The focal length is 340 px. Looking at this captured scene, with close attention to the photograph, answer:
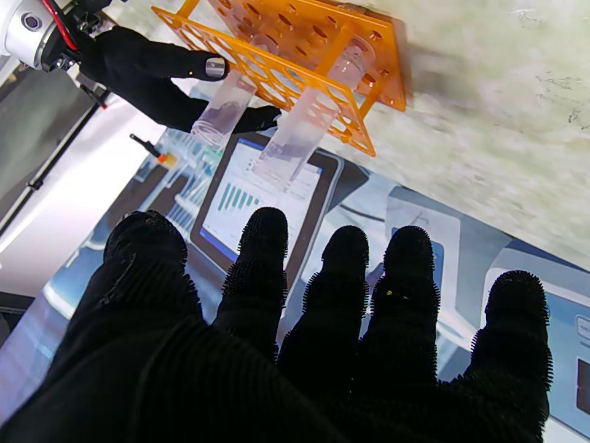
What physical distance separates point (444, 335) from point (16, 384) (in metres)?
1.18

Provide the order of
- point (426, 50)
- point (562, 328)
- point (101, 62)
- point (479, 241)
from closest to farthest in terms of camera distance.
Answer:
point (426, 50) → point (101, 62) → point (562, 328) → point (479, 241)

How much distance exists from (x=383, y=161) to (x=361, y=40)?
26.3cm

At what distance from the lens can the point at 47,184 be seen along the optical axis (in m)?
1.30

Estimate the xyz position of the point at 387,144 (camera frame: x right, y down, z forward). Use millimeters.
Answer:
(113, -93, 406)

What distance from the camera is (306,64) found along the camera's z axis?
1.007ft

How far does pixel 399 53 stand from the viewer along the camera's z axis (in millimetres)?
226

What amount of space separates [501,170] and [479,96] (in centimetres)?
10.2

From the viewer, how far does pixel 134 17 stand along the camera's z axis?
2.039 ft

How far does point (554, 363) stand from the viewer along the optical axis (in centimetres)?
47.8

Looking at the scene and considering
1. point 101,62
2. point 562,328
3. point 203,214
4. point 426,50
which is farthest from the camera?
point 203,214

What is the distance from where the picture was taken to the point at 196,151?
3.510 ft

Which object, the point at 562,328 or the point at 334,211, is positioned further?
the point at 334,211

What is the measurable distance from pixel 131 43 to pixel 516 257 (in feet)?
2.01

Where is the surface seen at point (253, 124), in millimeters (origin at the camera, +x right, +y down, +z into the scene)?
(-41, -96, 333)

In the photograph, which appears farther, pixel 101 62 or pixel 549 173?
pixel 101 62

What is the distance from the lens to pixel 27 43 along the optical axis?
260 millimetres

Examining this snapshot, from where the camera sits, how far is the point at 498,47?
0.17 metres

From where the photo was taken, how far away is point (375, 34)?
218 millimetres

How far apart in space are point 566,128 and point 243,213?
752 millimetres

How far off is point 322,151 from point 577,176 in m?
0.65

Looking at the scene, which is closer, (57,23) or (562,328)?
(57,23)

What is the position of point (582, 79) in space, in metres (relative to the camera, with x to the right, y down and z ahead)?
(0.137, -0.067, 0.154)
